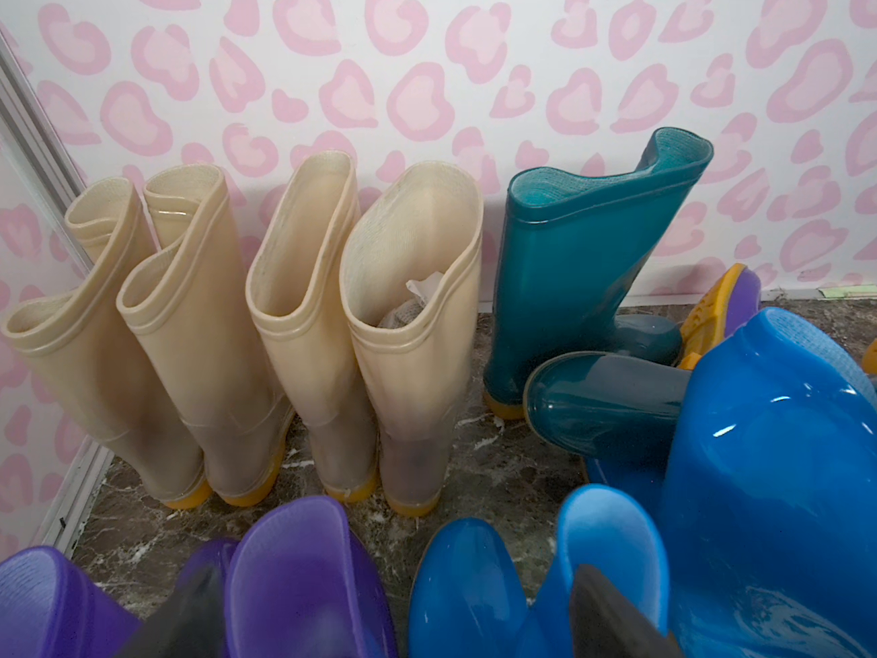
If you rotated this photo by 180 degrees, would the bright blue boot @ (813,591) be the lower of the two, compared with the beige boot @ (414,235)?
No
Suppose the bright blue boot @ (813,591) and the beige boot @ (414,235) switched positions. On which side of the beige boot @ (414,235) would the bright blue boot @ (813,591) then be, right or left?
Left
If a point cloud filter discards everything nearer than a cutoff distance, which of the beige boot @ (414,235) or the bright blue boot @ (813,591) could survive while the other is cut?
The beige boot
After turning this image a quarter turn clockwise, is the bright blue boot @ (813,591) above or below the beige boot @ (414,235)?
Below
